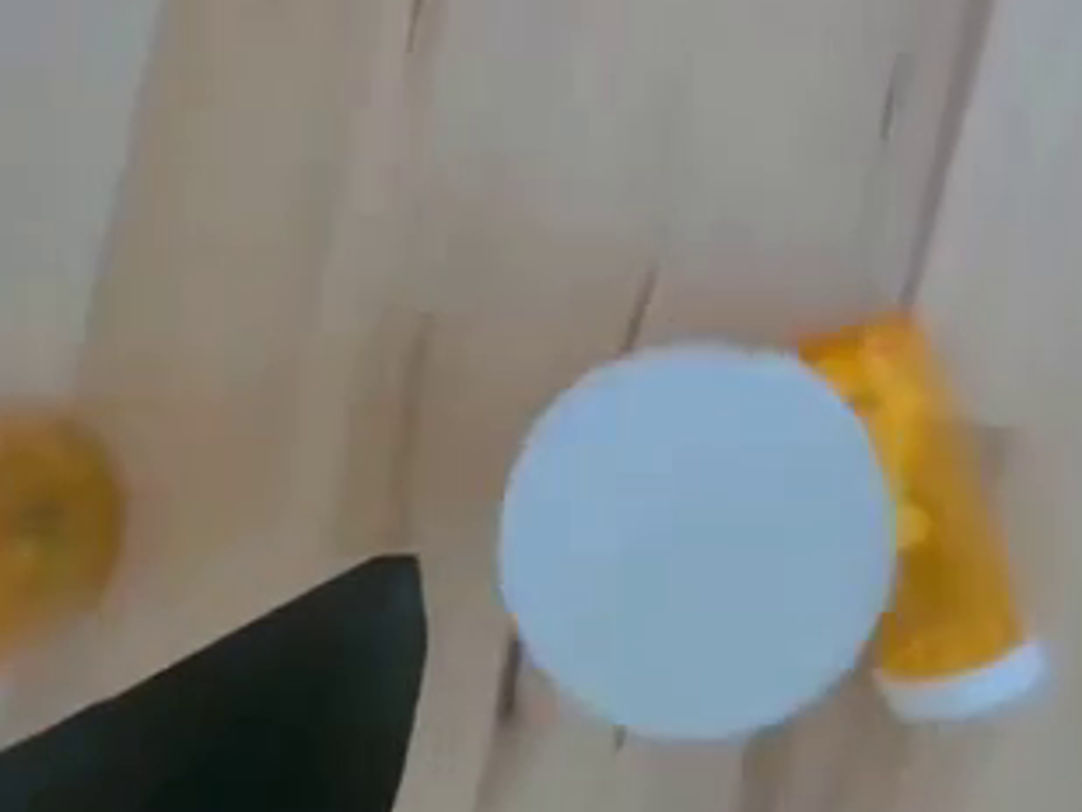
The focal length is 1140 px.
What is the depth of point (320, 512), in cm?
18.7
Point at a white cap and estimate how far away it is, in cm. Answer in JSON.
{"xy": [698, 540], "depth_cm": 12.2}
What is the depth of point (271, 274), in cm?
18.4
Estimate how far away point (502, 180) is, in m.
0.186
